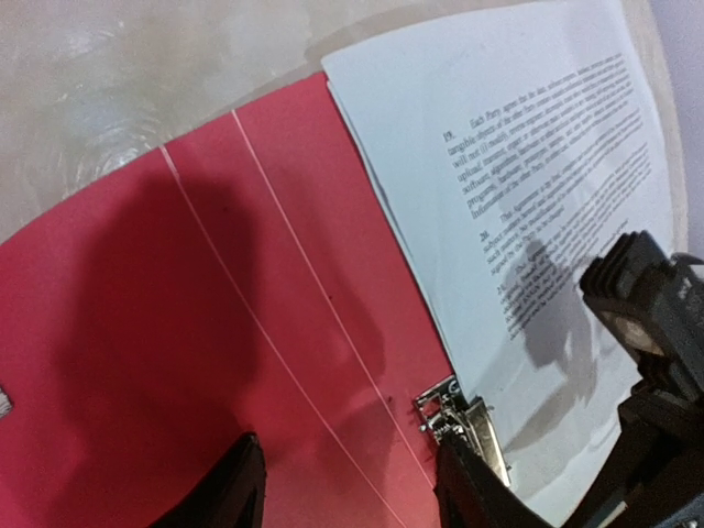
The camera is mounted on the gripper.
**Question:** From the camera's point of view, which is nearer: the clip at 468,418 or pixel 344,290?
**Answer:** pixel 344,290

**Question:** Is the red inner cover at 166,331 nearer the camera than the printed page at 528,165 is? Yes or no?
**Answer:** yes

**Question:** Check which of pixel 360,343 and pixel 177,70 is farther from the camera.
**Answer:** pixel 360,343

**Question:** Which one is closer to the lens, pixel 94,199 or pixel 337,186, in this image?
**Answer:** pixel 94,199

**Question:** Pixel 634,337 further away than pixel 557,366? Yes or no?
**Answer:** no

**Question:** Could you work out the distance between the clip at 468,418 and the printed page at 528,165? [m] Number only.
**Answer:** 0.103

**Question:** distance pixel 557,366 and the red inner cover at 166,331
[m] Number only.
**Answer:** 0.172

